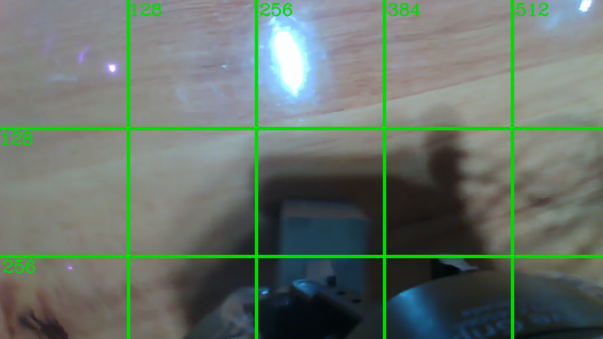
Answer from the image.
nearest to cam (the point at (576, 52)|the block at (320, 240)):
the block at (320, 240)
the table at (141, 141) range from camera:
11 in
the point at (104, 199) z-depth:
11 in
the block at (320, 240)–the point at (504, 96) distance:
6 in
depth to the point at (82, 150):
10 in
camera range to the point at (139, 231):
11 in
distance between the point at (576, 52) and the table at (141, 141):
11 in
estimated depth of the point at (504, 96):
11 in
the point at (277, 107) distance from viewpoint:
11 in
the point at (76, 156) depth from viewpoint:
10 in
